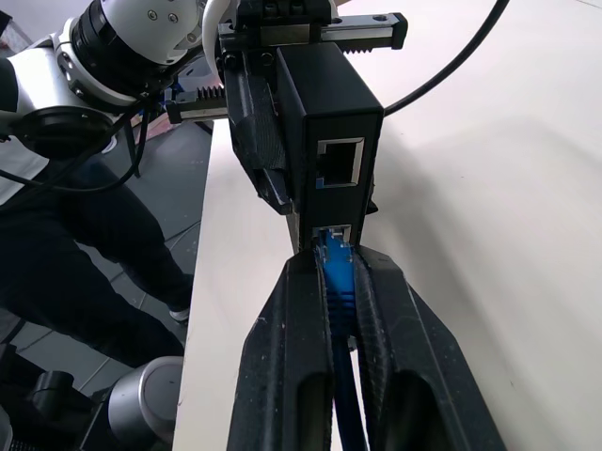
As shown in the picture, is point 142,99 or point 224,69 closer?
point 224,69

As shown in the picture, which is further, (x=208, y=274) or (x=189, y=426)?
(x=208, y=274)

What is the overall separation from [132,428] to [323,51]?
36.8cm

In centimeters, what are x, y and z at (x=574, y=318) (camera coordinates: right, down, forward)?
(12.2, 4.1, 16.1)

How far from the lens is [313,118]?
81 millimetres

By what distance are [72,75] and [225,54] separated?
0.155m

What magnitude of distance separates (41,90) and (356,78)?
0.766 feet

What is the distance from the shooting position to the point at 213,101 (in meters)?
0.146

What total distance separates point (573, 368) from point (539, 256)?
0.056 metres

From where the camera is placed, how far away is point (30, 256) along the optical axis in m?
0.655

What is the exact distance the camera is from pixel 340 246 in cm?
9.4

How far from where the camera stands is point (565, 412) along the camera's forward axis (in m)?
0.141

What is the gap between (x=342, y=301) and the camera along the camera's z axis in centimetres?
8.0

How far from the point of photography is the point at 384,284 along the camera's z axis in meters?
0.072

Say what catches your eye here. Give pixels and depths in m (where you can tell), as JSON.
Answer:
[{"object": "small black box", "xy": [329, 104], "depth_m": 0.083}, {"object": "blue Ethernet cable", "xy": [336, 283]}]

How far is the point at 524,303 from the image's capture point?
0.173m

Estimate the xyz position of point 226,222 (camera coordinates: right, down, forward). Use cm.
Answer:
(-5.6, -0.2, 29.7)

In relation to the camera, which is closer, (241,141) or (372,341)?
(372,341)
